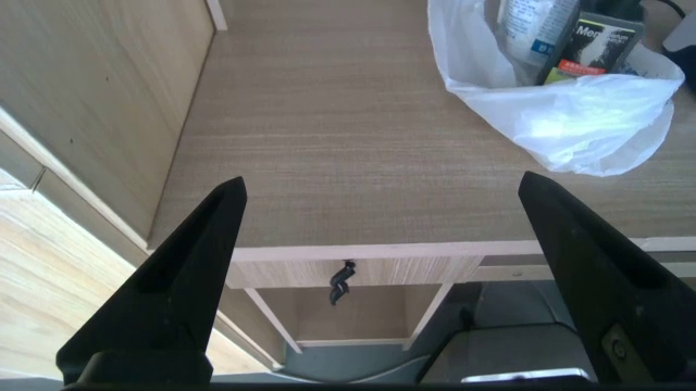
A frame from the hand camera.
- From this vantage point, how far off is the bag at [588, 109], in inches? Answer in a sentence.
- In camera coordinates, the bag at [588, 109] has a depth of 11.7 in.
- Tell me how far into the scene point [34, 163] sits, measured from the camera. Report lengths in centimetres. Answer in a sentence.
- The range from the camera to point [34, 163] is 20.7 cm.
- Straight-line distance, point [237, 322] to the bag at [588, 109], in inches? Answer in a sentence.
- In the real scene, point [237, 322] and the bag at [588, 109] are separated by 20.2 in, point to point.
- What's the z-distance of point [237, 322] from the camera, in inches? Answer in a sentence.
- Measured from the camera, point [237, 322] is 21.4 in away.
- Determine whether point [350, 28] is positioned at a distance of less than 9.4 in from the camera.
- No
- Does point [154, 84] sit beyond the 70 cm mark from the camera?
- No
